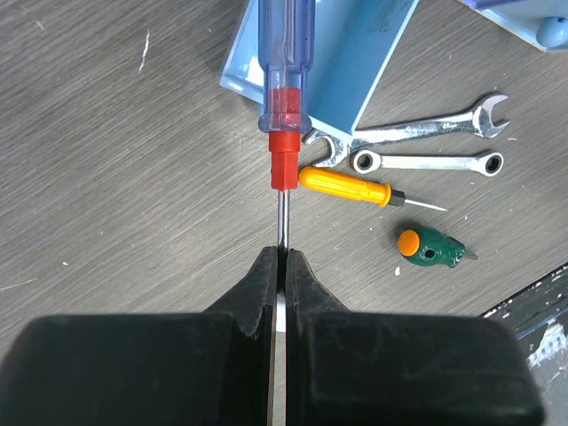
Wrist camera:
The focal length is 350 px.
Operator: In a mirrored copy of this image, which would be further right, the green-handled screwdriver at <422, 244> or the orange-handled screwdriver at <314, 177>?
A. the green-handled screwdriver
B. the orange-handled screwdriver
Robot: B
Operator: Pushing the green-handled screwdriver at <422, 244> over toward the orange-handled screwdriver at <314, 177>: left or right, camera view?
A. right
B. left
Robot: B
